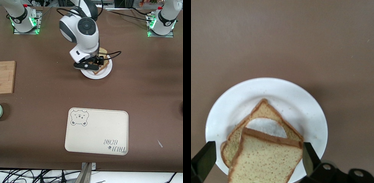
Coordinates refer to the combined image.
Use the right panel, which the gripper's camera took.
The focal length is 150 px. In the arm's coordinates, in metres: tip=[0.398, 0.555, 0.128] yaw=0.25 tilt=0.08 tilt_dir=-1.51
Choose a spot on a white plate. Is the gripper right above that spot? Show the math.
White plate: at (307, 110)
Spot straight below the gripper: (264, 113)
Offset right in the picture ≈ 0.078 m
Offset up in the picture ≈ 0.004 m
Picture right, in the arm's axes = (cos(yaw), sin(yaw)) = (cos(0.25), sin(0.25)) = (0.969, 0.247)
Picture up, in the arm's axes = (-sin(yaw), cos(yaw)) = (-0.247, 0.969)
Move = offset right · picture right + offset up · picture up = 0.078 · (0.969, 0.247) + 0.004 · (-0.247, 0.969) = (0.075, 0.023) m
Goal = tip + move = (0.398, 0.555) + (0.075, 0.023) = (0.473, 0.578) m
Distance to move = √(0.075² + 0.023²) = 0.078 m
Lined up (within 0.02 m)? 0.078 ≥ 0.02, so no
